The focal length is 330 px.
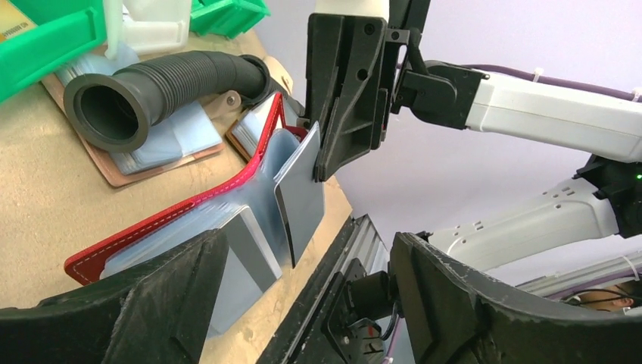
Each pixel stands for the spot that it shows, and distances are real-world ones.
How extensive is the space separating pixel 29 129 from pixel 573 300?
2.856ft

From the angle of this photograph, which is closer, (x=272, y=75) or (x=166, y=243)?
(x=166, y=243)

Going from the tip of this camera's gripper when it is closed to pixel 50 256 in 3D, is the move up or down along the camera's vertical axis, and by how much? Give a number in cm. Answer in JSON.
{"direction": "down", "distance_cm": 1.9}

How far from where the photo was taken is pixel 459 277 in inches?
3.52

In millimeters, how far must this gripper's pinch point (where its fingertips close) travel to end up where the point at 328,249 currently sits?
395

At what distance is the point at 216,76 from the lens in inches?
13.52

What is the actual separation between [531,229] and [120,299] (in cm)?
42.1

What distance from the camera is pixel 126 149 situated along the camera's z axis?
0.232 metres

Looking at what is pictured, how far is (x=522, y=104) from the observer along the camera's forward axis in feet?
1.052

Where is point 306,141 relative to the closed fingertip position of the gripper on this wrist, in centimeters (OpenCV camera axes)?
(-0.3, -4.9, 4.4)

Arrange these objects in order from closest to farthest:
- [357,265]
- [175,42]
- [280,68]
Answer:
1. [175,42]
2. [357,265]
3. [280,68]

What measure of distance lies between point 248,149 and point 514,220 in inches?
13.42

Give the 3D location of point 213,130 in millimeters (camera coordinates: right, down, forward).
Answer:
(-126, -59, 367)

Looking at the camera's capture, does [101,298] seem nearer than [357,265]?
Yes

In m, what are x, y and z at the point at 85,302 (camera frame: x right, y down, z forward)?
(-0.051, 0.025, 0.069)

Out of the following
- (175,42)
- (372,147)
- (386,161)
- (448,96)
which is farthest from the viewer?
(386,161)

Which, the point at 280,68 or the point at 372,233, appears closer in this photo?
the point at 280,68

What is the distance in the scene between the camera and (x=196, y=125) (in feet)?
1.139

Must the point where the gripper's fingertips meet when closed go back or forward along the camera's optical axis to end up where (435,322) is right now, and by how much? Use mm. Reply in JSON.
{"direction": "back", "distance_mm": 53}

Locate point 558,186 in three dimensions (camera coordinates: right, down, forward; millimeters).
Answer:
(284, 4, 394)

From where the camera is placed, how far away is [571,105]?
316 mm

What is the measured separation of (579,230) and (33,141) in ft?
1.675

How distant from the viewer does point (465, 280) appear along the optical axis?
0.285 feet

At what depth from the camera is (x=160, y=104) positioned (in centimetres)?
24.8

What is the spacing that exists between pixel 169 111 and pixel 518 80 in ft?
1.072

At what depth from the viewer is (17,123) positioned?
0.691 ft

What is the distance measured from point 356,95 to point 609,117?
270 millimetres
